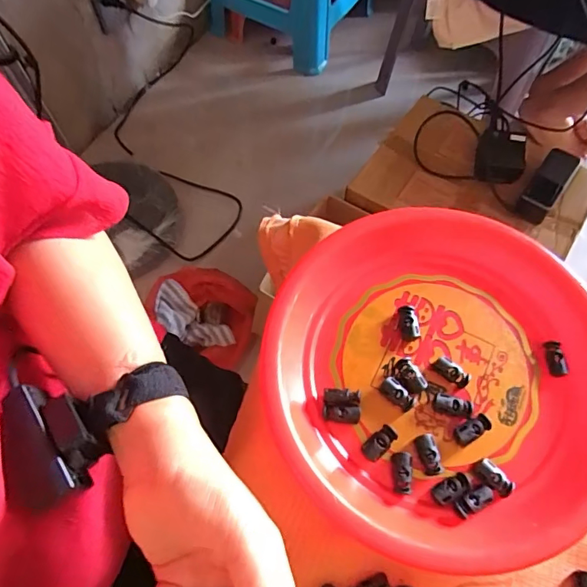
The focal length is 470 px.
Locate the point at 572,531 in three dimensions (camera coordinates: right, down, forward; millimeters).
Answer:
(175, 150, 294)

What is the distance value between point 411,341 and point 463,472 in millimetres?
100

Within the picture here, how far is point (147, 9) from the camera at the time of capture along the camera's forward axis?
3.373ft

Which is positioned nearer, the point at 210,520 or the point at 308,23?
the point at 210,520

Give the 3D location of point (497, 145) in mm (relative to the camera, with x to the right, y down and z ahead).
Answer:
(369, -269, 849)

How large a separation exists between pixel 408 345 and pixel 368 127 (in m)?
0.923

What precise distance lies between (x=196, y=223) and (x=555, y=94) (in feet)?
2.705

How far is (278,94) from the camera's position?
1.214 metres

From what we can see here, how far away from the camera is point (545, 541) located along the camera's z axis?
295mm

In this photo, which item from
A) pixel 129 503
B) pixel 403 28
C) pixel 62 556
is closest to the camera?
pixel 129 503

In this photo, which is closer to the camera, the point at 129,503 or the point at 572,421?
the point at 129,503

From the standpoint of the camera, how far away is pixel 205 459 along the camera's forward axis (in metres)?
0.265

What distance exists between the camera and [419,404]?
34.7 cm

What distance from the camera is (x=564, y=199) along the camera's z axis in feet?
2.606

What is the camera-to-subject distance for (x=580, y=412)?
0.338 meters

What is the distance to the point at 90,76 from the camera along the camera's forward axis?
3.459 feet

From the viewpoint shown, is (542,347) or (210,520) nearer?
(210,520)

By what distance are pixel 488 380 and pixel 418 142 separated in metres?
0.626

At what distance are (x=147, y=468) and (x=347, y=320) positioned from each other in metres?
0.186

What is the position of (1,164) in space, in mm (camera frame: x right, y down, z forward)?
(-152, -67, 244)

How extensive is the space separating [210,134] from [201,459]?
109.1 centimetres

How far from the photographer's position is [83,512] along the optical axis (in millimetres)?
325

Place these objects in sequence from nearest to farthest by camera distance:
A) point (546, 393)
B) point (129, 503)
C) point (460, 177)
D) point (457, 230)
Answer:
point (129, 503) < point (546, 393) < point (457, 230) < point (460, 177)
